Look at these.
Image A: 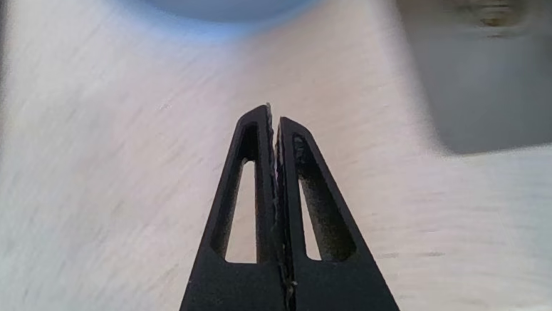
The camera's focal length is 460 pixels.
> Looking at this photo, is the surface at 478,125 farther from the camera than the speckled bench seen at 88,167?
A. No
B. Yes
B
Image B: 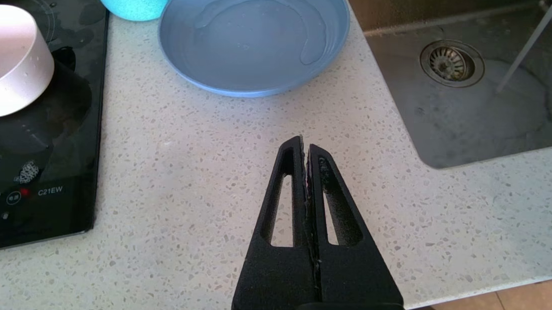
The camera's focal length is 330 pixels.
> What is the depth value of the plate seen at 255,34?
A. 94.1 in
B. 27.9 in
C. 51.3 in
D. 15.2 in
D
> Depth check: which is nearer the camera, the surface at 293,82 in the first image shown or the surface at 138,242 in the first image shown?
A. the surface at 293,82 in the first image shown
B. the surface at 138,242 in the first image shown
B
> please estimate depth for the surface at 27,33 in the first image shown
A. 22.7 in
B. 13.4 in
B
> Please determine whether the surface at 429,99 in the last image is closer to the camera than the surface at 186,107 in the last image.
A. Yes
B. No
B
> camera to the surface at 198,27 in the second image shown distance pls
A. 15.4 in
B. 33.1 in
A
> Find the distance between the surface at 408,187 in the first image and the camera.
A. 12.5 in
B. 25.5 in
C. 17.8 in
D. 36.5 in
A
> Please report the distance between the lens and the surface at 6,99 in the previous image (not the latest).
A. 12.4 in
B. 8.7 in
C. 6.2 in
A
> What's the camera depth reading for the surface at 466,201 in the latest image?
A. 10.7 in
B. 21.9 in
A
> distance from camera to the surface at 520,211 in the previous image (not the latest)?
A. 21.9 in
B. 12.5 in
B
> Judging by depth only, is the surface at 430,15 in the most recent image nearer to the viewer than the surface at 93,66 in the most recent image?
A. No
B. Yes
A
